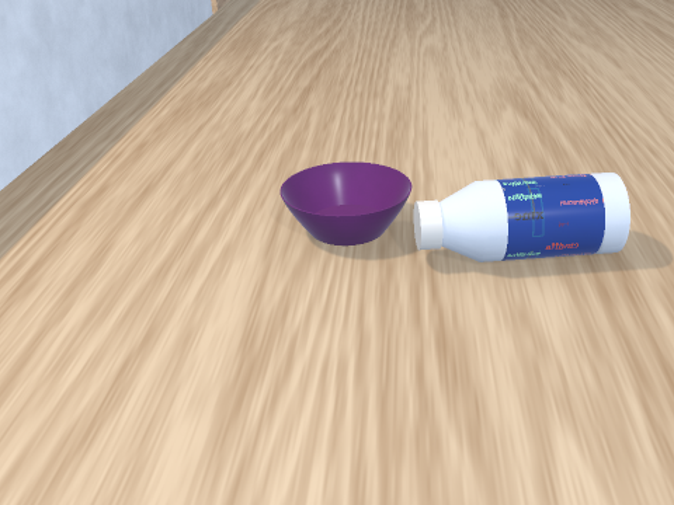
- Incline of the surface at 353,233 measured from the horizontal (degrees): 58°
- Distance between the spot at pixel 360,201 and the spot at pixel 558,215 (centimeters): 15.2 centimeters
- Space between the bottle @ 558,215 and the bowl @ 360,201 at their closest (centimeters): 1.1 centimeters
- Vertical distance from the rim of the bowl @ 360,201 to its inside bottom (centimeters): 2.7 centimeters
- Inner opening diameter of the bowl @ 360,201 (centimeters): 8.7 centimeters
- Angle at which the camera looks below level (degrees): 29°
